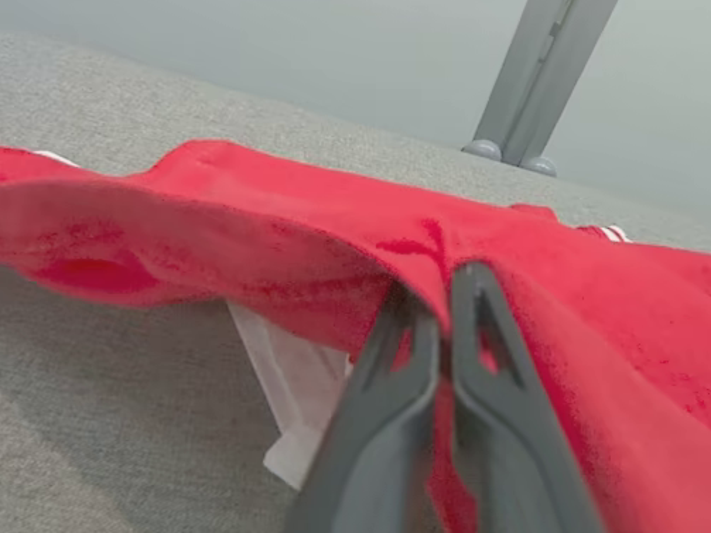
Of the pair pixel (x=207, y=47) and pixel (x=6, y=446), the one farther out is pixel (x=207, y=47).
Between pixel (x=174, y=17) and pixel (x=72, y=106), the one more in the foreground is pixel (x=72, y=106).
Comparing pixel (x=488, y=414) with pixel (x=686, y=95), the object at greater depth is pixel (x=686, y=95).
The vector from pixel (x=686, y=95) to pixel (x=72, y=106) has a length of 22 inches.
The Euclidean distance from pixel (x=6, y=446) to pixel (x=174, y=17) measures 20 inches.
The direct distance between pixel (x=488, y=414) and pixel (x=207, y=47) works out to 24 inches.
